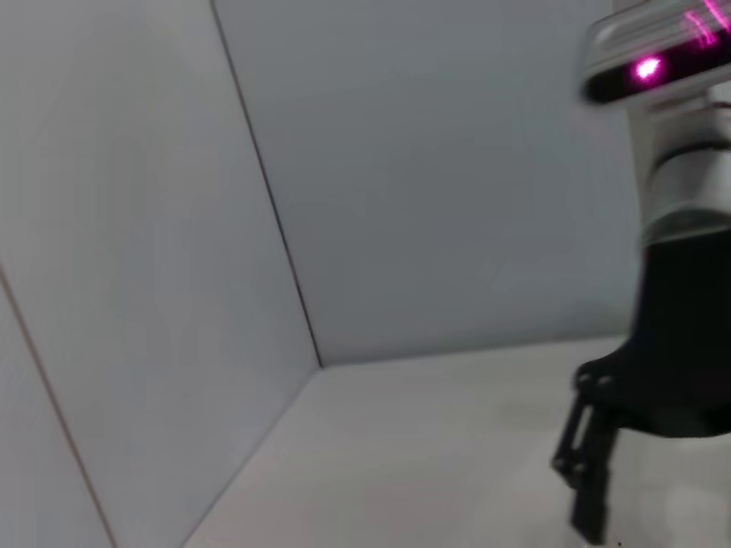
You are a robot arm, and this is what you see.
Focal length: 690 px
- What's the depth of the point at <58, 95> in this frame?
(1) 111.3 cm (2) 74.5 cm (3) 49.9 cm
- (3)
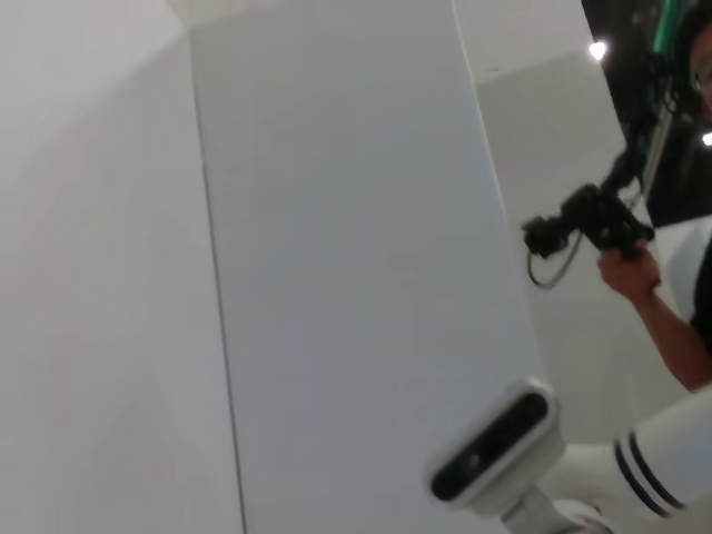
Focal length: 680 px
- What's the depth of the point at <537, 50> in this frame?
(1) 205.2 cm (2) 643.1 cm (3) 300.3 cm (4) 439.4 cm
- (1)
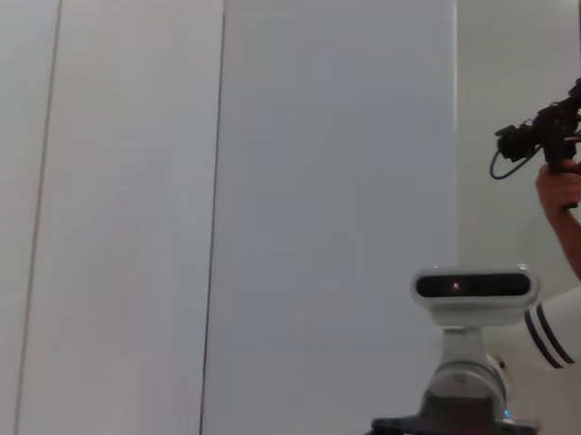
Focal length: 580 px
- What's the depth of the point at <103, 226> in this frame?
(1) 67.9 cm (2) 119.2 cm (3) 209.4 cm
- (1)
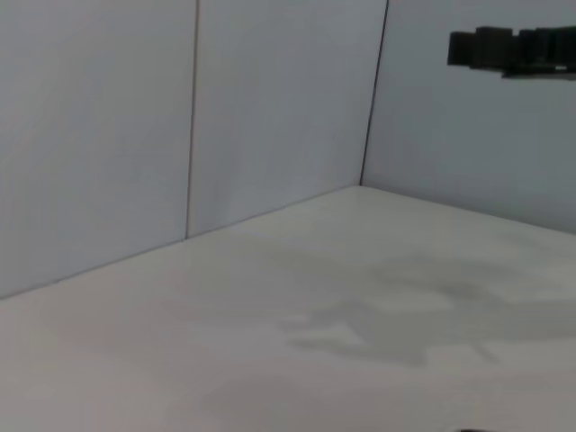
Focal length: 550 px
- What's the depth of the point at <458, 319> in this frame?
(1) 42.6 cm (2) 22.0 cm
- (1)
